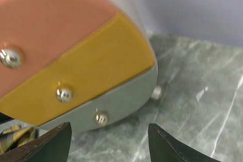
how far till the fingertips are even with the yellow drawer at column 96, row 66 Estimated 9.3 cm.
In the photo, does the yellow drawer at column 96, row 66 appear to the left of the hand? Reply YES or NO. YES
